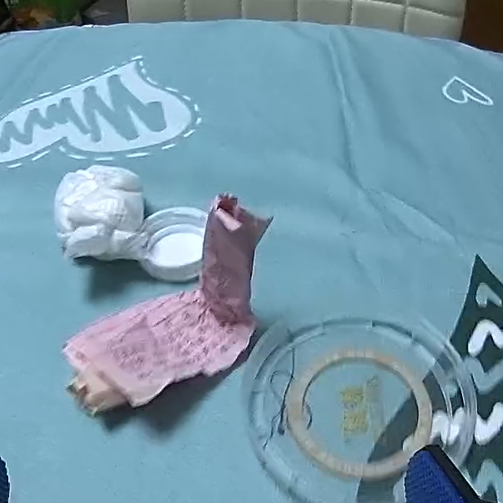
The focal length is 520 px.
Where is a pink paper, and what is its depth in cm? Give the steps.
Pixel: (124, 357)
Endpoints: (90, 410), (255, 252)
Size in pixels = √((255 - 90)² + (410 - 252)²) = 228 px
Physical size ≈ 8.1 cm
Distance from the camera = focal length × physical size / size in pixels = 520 × 8.1 / 228 = 18.5 cm
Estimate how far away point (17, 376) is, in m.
0.208
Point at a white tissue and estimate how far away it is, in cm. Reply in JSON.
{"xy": [97, 203], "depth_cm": 22.2}
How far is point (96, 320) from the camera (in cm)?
22.4
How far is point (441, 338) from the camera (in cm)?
20.5
